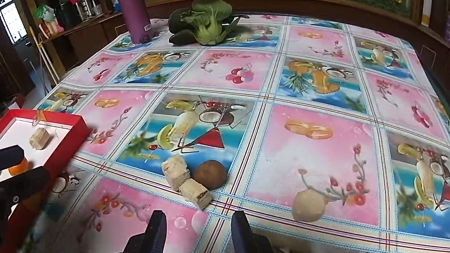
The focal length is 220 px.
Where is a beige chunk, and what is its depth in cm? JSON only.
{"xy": [193, 192], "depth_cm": 16.2}
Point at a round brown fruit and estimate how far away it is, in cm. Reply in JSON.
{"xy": [210, 173], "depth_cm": 17.1}
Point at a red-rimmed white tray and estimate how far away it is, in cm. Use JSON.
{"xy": [57, 124], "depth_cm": 28.4}
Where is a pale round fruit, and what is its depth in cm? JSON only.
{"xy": [308, 208], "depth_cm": 14.7}
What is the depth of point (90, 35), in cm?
125.5
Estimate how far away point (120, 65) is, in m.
0.409
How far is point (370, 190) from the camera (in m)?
0.151
